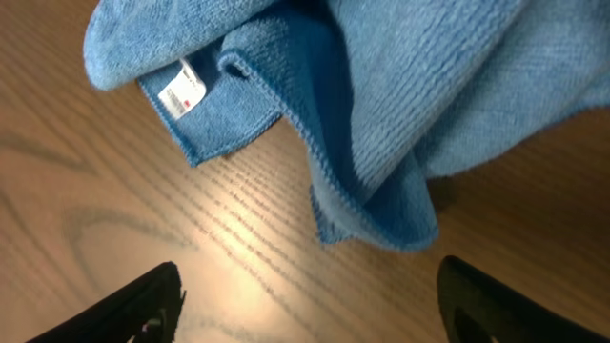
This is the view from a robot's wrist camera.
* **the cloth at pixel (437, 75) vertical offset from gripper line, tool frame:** 61mm up
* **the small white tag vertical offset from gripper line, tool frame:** 39mm up
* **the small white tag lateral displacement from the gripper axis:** 65mm left
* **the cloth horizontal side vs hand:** right
